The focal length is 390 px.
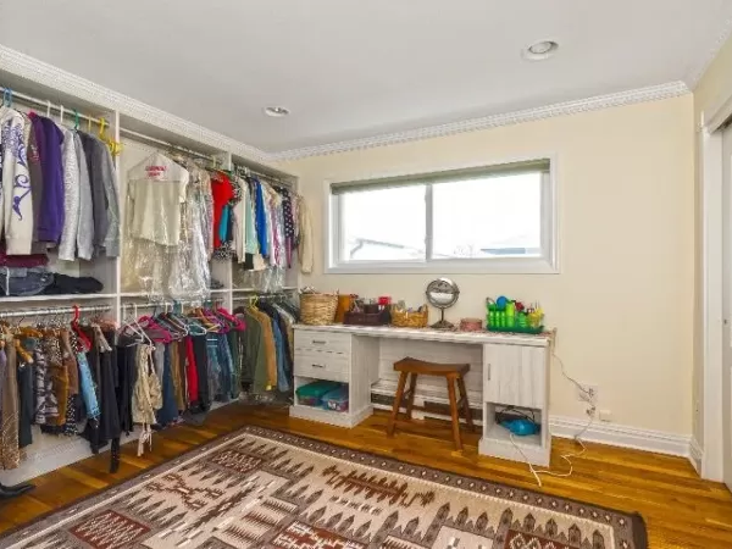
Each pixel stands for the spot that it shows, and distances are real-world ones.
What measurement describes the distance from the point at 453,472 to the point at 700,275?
1809mm

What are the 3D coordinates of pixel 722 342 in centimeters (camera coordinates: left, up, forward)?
(-192, -36, 197)

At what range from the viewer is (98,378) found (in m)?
2.26

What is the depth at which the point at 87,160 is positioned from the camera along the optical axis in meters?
2.34

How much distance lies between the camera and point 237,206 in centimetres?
302

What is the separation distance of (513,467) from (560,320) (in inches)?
41.7

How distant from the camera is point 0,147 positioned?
1.98 meters

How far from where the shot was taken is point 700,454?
81.6 inches

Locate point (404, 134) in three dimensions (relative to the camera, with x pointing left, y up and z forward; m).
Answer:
(-0.34, 1.18, 3.26)

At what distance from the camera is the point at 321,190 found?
373cm

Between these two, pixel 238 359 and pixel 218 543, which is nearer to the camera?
pixel 218 543

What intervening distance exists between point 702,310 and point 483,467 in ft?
5.00

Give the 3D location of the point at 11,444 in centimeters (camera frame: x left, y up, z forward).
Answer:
(166, -80, 193)

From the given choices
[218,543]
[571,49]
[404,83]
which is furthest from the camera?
[404,83]

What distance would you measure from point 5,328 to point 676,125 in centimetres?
398

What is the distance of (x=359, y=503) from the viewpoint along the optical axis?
1930 millimetres

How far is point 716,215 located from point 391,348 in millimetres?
2354

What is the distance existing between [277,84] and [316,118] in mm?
571

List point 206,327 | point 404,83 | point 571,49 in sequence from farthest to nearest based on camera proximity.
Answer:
point 206,327 → point 404,83 → point 571,49

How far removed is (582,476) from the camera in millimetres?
2123

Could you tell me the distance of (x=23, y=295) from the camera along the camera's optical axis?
2.14 m

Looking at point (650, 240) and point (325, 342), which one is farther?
point (325, 342)

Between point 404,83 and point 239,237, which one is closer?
point 404,83
